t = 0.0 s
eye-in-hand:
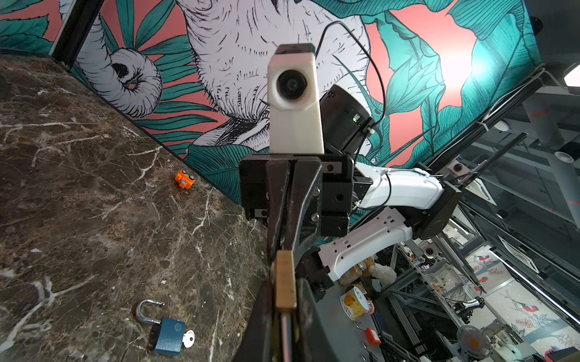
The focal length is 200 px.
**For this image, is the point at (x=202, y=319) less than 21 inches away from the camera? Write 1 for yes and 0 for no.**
1

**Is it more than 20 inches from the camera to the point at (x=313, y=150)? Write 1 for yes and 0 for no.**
0

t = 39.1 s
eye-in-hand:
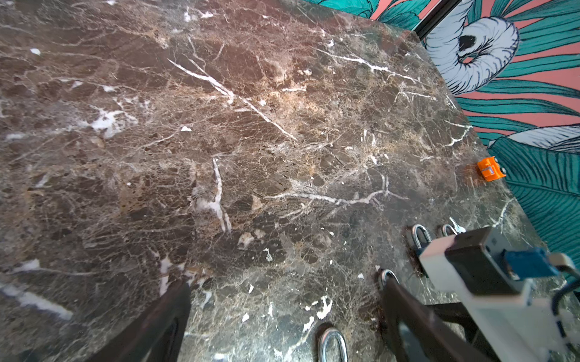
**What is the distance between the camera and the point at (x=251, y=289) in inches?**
Around 7.2 inches

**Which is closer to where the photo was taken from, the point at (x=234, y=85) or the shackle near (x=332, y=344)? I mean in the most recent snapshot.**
The shackle near (x=332, y=344)

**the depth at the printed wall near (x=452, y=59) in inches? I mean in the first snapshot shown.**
Around 23.3 inches

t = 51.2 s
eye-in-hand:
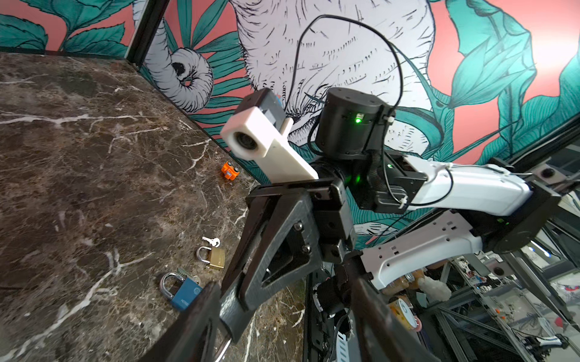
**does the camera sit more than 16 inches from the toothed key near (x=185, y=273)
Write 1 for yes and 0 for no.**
0

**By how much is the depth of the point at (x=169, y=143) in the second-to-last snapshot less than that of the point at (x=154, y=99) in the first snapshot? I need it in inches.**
15.9 inches

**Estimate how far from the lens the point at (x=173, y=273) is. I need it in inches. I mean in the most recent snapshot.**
Around 11.7 inches

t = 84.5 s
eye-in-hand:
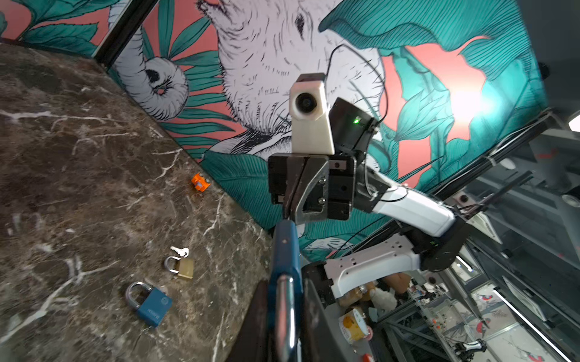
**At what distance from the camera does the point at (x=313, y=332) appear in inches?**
Around 2.3 inches

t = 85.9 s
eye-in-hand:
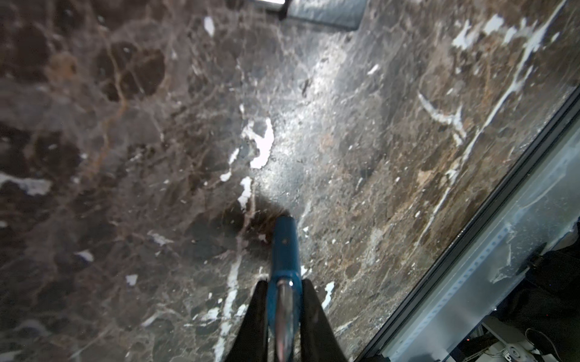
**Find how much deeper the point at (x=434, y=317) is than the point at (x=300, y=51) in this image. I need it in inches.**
Around 9.1 inches

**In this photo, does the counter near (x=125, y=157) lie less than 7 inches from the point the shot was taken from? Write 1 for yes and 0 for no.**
1

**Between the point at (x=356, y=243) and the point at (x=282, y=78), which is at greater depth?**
The point at (x=356, y=243)

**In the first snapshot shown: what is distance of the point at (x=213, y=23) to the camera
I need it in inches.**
Around 21.3 inches

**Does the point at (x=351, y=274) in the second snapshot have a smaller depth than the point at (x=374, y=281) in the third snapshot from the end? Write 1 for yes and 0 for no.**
1

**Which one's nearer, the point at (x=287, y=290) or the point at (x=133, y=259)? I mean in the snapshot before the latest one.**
The point at (x=287, y=290)

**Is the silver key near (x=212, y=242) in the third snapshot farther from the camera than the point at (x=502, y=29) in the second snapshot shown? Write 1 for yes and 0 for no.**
0

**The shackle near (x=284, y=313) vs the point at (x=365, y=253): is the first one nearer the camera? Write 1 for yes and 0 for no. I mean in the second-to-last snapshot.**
1

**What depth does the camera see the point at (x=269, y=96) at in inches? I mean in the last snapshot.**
Around 3.1 inches

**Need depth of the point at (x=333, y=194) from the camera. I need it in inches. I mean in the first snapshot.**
Around 7.3 inches

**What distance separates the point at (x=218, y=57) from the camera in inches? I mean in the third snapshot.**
Around 23.6 inches

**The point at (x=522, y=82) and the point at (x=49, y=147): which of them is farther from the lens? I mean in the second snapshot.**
The point at (x=522, y=82)

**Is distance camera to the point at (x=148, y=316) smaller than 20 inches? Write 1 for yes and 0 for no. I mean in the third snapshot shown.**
1

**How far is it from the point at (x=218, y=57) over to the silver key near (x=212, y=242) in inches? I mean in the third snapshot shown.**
Around 19.4 inches

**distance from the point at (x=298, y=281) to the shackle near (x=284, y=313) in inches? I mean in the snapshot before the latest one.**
Around 0.5 inches

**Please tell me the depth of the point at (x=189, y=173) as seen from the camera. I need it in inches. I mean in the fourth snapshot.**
Around 21.9 inches

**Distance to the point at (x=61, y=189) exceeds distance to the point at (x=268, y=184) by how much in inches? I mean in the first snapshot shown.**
Around 6.6 inches

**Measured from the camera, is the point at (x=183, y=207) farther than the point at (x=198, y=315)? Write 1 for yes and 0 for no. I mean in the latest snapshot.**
0

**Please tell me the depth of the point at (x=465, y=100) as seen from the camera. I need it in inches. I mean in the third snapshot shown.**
Around 21.5 inches

